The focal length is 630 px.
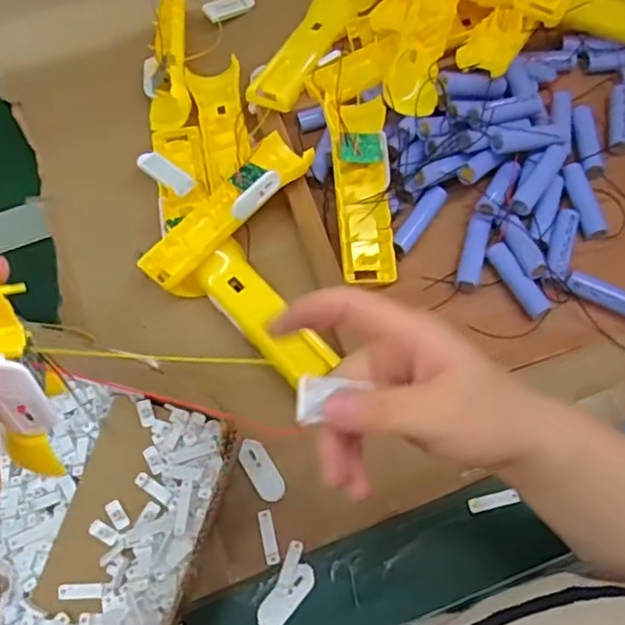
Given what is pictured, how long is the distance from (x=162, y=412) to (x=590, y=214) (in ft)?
1.22

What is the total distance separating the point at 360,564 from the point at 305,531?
46 mm

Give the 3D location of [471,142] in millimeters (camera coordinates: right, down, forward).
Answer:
(130, -138, 512)

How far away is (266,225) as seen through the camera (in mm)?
537

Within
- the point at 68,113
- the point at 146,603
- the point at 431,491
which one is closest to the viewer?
the point at 146,603

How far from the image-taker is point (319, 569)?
0.45 m

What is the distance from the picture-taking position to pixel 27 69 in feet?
2.08

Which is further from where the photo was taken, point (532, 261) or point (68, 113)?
point (68, 113)

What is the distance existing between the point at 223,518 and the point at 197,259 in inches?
7.73

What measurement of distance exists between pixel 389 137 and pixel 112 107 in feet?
0.90

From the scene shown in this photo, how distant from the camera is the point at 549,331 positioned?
0.49m

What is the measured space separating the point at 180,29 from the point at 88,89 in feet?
0.36

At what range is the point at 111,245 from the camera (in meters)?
0.56

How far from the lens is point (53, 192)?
0.58 meters

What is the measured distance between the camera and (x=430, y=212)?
0.52 metres

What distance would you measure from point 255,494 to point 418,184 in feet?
0.91

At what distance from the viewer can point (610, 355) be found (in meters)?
0.49

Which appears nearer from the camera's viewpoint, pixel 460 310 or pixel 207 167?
pixel 460 310

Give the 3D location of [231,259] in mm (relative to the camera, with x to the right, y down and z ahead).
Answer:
(-66, -43, 509)

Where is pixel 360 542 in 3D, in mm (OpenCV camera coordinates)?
(35, 167, 457)

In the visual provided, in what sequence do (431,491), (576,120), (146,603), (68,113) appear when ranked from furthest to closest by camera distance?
1. (68,113)
2. (576,120)
3. (431,491)
4. (146,603)

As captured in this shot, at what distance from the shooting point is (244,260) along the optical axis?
51.4 cm

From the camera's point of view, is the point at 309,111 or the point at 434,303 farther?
the point at 309,111
